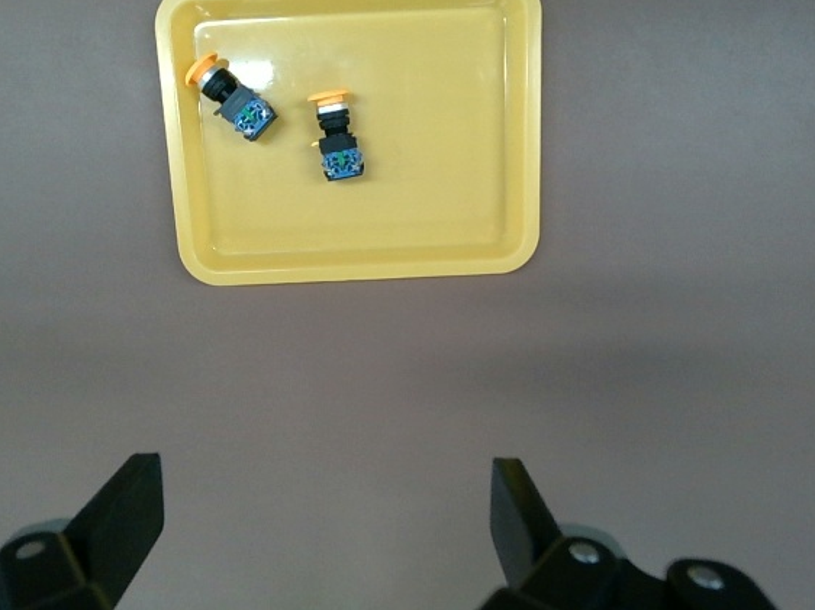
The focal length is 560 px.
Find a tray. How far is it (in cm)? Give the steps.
Pixel: (434, 49)
Edge pixels: (167, 135), (538, 119)
Size in pixels = √((538 − 167)² + (135 − 119)²) = 371 px
Actual size ≈ 33.3 cm
Distance = focal length × actual size / size in pixels = 560 × 33.3 / 371 = 50.3 cm
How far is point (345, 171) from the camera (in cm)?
50.5
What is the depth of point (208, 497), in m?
0.592
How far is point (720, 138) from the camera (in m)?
0.526
